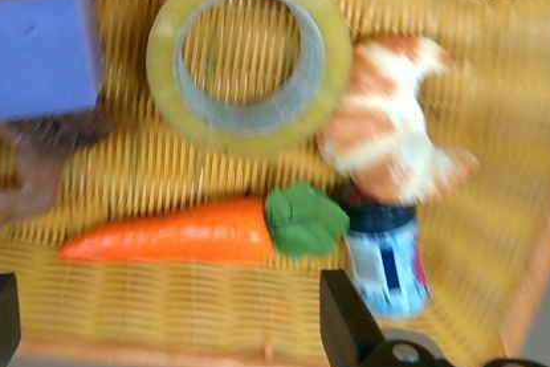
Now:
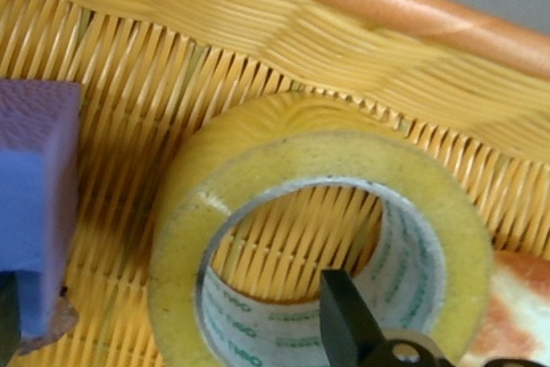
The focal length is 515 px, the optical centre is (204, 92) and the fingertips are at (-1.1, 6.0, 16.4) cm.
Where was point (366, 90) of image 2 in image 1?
out of view
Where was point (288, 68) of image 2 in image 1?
out of view
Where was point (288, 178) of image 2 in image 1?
out of view
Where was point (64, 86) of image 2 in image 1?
out of view
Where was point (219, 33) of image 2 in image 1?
out of view
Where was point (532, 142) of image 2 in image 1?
out of view
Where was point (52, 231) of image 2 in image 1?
[88, 46]
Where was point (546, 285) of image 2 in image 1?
[399, 47]
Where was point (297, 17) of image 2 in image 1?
out of view
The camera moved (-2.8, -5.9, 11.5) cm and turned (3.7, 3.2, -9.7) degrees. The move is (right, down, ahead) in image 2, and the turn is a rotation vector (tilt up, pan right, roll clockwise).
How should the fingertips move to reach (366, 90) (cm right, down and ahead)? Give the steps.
Same point in image 1: out of view, so can't triangulate
Estimated depth ≈ 18.8 cm
Right of the camera = (x − centre x) × depth / focal length = (366 − 204) × 18.8 / 515 = 5.9 cm
Down from the camera = (y − centre y) × depth / focal length = (90 − 92) × 18.8 / 515 = -0.1 cm
Offset = (right, down, depth) − fingertips = (5.9, -0.1, 18.8) − (-1.1, 6.0, 16.4) = (7.0, -6.1, 2.4) cm
If I closed now, would that point be between the fingertips? no
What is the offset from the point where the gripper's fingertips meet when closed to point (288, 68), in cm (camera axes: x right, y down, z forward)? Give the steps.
Same point in image 1: out of view, so can't triangulate
Estimated depth ≈ 18.9 cm
Right of the camera = (x − centre x) × depth / focal length = (288 − 204) × 18.9 / 515 = 3.1 cm
Down from the camera = (y − centre y) × depth / focal length = (68 − 92) × 18.9 / 515 = -0.9 cm
Offset = (right, down, depth) − fingertips = (3.1, -0.9, 18.9) − (-1.1, 6.0, 16.4) = (4.2, -6.9, 2.5) cm
If I closed now, would that point be between the fingertips? no
